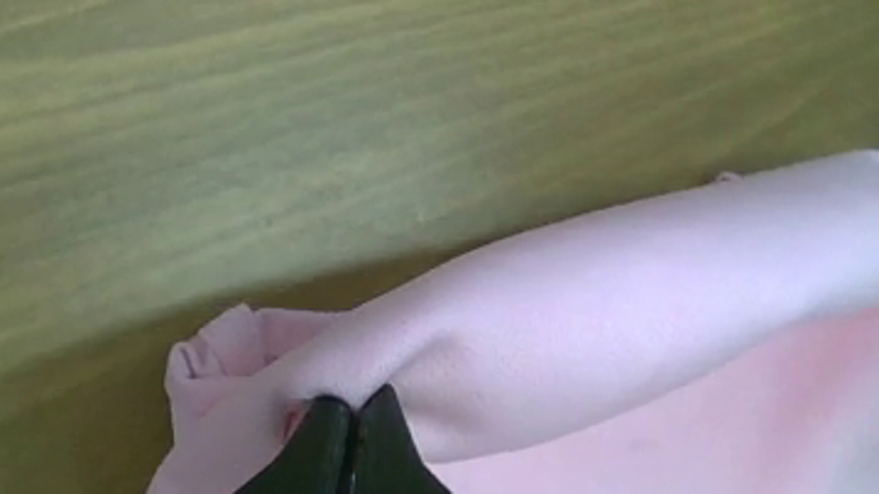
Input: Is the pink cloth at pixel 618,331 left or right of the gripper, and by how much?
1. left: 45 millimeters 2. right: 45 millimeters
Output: 2.
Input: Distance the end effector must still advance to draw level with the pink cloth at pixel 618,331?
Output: 19 millimeters
